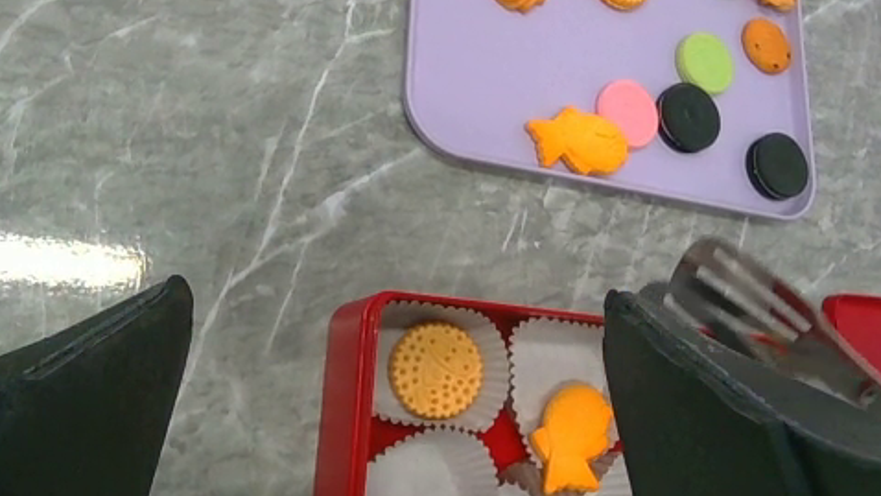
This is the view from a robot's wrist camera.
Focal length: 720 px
Is the orange fish-shaped cookie at pixel 570,437 over to the right of my hand? Write 1 for yes and 0 for no. 1
Which way — left or right — should the gripper slide to avoid the red box at pixel 354,437? right
Hey, can you tell whether the purple tray at pixel 489,69 is left or right of the gripper in this picture? right
To put the orange fish-shaped cookie at pixel 570,437 at the purple tray at pixel 489,69, which way in the frame must it move? Answer with up or down. up
Tell me whether the purple tray at pixel 489,69 needs to go down or up in the image to reach the red box at pixel 354,437. down
